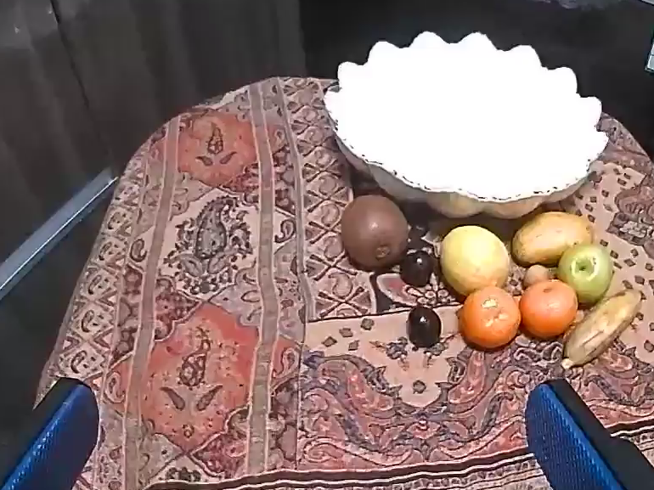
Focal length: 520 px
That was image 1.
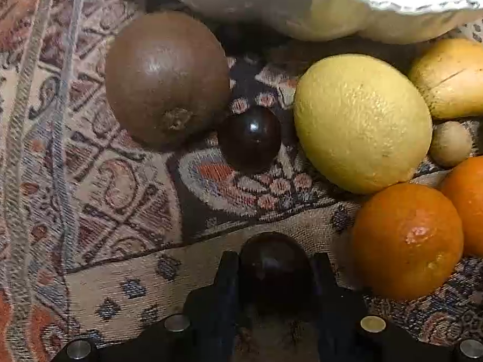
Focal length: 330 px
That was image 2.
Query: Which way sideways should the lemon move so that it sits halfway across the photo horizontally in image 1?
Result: left
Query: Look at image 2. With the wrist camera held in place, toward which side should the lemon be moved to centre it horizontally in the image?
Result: left
